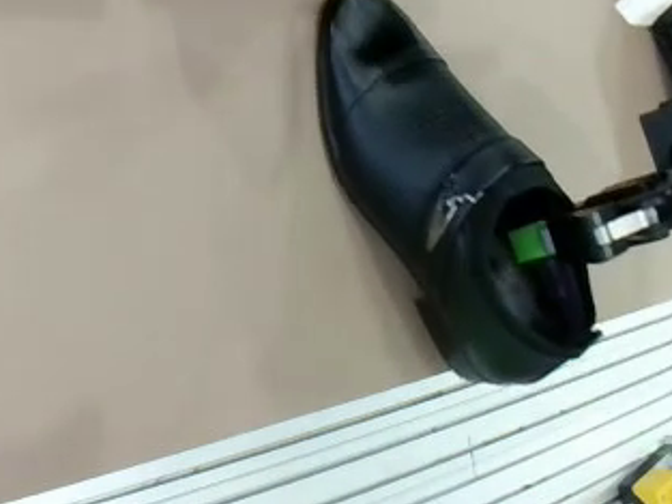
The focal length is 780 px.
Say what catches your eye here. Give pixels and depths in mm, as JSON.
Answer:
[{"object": "held shoe", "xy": [430, 161], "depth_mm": 448}]

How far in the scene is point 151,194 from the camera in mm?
427

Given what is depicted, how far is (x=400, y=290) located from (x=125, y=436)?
20.0 centimetres

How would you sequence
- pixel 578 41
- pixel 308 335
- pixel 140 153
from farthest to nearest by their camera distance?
pixel 578 41 > pixel 308 335 > pixel 140 153

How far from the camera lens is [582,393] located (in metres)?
0.78

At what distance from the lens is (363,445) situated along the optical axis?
0.64 m

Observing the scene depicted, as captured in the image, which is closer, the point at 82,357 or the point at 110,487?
the point at 82,357

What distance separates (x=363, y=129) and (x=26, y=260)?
0.21 metres

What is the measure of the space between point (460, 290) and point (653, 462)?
21.06 inches

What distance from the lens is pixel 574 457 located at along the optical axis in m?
0.77

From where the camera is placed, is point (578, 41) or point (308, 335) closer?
point (308, 335)

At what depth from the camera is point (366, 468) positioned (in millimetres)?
641

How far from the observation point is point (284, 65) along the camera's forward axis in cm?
47.6

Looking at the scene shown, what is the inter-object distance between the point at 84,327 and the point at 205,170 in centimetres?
11.3

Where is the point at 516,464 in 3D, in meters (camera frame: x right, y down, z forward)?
(0.178, 0.205, 0.727)

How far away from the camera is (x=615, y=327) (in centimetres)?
81.1

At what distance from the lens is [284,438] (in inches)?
23.83

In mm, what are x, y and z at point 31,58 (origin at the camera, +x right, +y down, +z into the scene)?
(-165, -109, 396)
